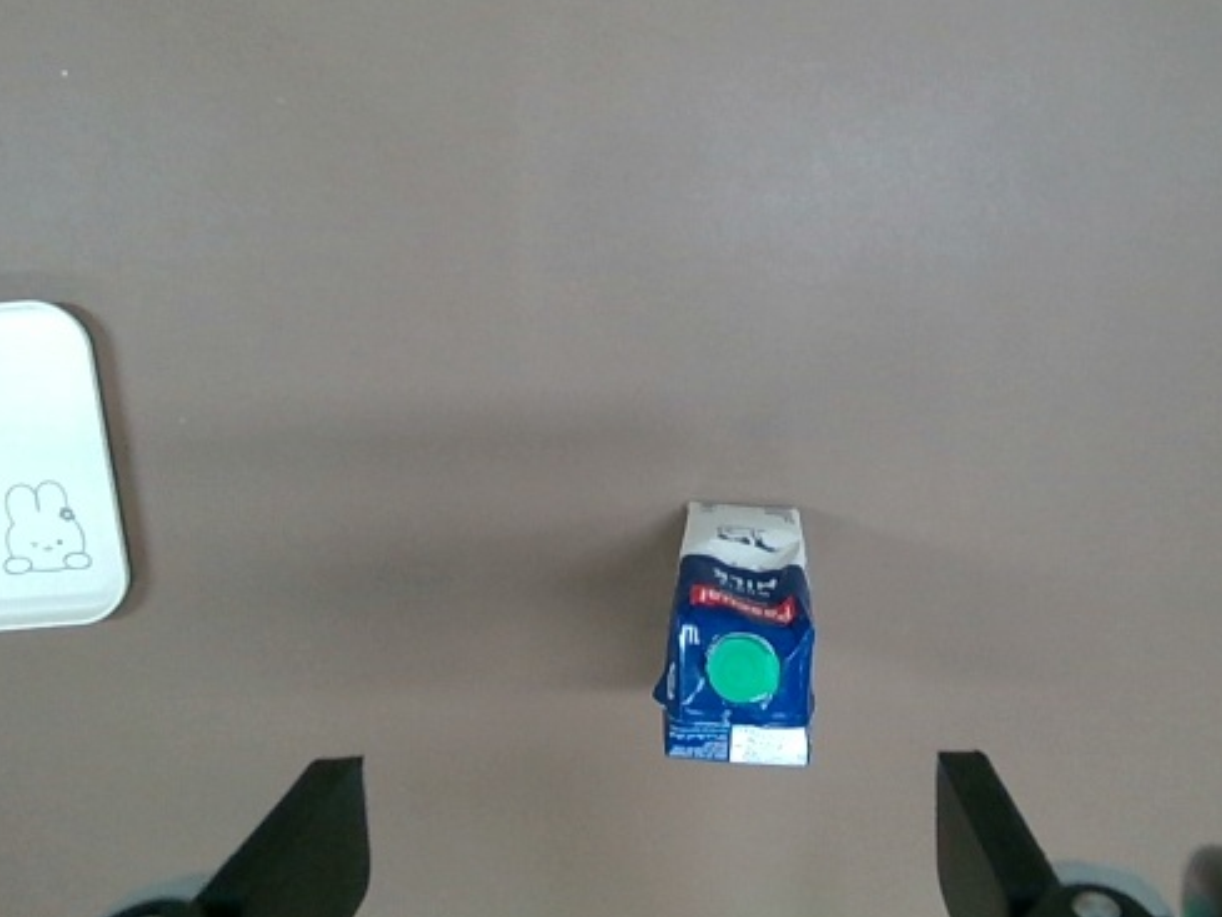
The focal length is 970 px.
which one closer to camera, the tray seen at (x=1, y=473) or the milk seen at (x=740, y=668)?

It's the milk.

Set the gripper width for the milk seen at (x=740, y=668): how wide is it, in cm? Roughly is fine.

Maybe 7 cm.

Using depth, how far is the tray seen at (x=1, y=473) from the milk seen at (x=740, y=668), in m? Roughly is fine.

Looks like 0.54 m.

